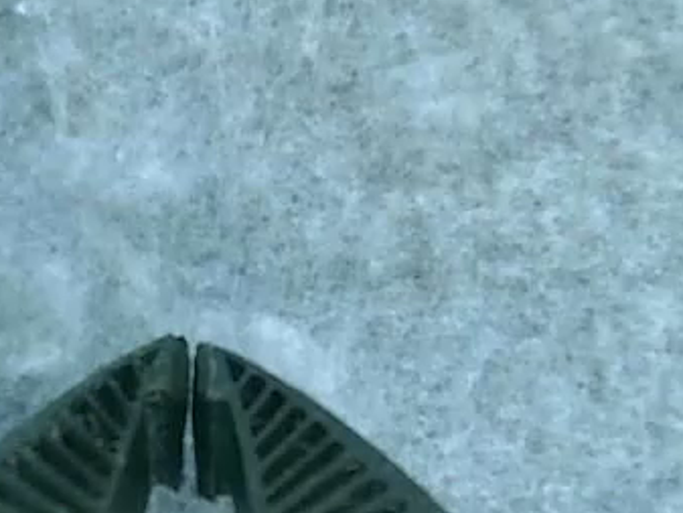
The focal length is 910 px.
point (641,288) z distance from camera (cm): 14.1
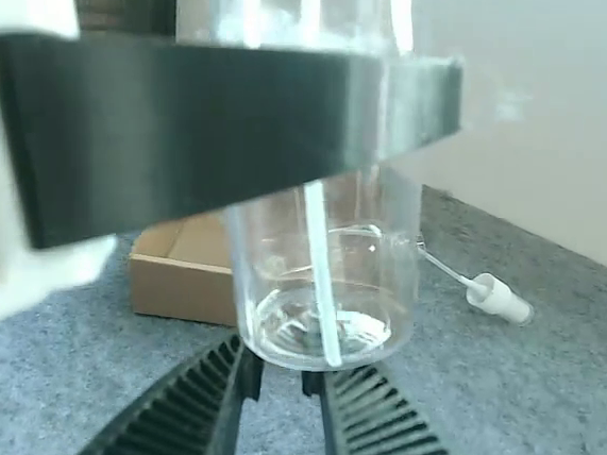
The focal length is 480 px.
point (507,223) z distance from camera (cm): 45.1
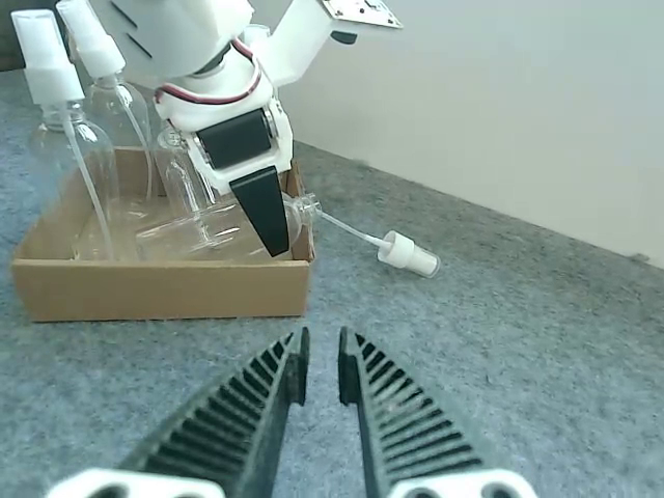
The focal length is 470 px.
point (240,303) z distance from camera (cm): 26.9
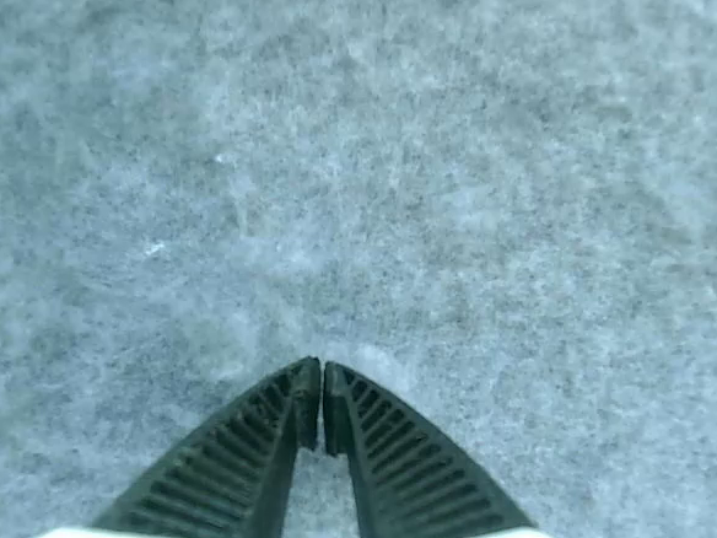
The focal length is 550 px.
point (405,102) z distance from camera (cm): 14.5
